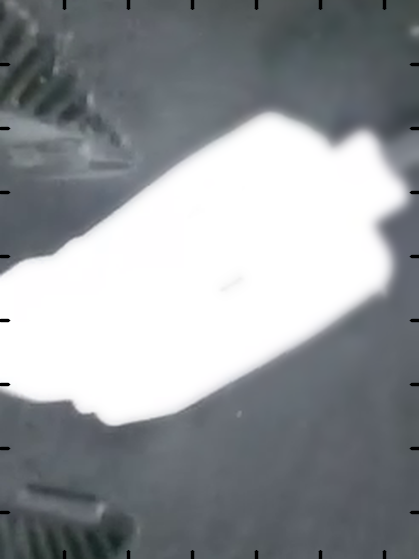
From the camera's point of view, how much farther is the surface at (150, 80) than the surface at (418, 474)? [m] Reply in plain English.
Looks like 0.022 m.
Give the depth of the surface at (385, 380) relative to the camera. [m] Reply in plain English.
That's 0.117 m.
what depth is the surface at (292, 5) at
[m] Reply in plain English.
Maybe 0.123 m.
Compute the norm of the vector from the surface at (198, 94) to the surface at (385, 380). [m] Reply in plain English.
Around 0.057 m.
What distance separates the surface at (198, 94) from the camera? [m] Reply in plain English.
Around 0.132 m.
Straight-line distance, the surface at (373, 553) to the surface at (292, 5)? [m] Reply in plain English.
About 0.086 m.
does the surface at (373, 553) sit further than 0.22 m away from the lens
no
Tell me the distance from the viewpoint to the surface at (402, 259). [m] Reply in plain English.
0.115 m.
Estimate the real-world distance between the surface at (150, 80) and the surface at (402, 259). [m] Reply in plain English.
Best guess: 0.055 m.
